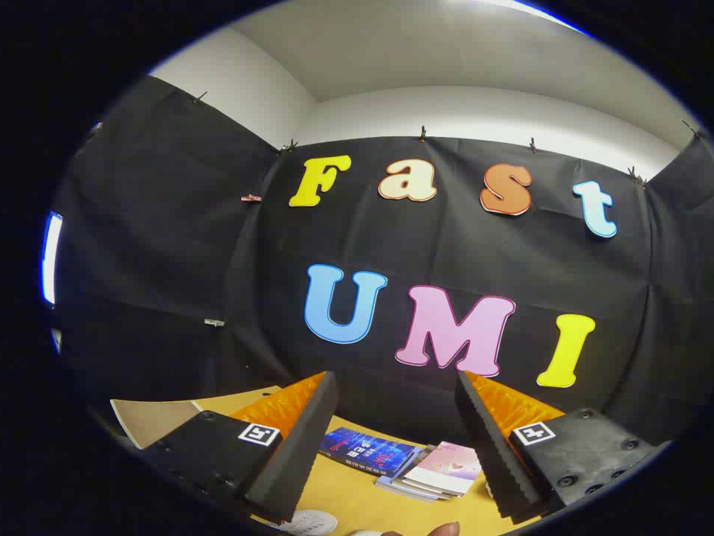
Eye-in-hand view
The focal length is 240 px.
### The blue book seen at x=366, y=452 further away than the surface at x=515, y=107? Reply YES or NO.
NO

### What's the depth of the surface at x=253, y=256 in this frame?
around 1232 millimeters

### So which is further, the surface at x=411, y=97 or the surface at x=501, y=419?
the surface at x=411, y=97

